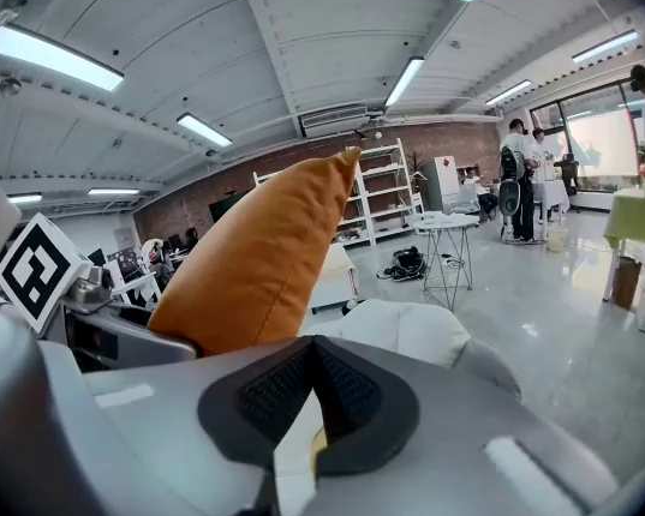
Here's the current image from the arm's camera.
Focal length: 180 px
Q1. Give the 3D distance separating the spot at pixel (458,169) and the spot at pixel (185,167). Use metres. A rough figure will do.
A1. 6.7 m

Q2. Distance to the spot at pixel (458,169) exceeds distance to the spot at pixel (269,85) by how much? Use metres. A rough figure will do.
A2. 1.7 m

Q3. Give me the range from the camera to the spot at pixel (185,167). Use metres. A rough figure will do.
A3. 3.5 m

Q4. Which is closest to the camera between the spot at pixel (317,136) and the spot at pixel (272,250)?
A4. the spot at pixel (272,250)

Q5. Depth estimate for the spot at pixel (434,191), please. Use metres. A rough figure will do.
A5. 3.5 m

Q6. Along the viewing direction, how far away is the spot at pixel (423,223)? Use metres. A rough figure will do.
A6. 1.2 m

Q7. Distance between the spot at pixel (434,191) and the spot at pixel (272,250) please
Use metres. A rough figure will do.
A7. 4.4 m

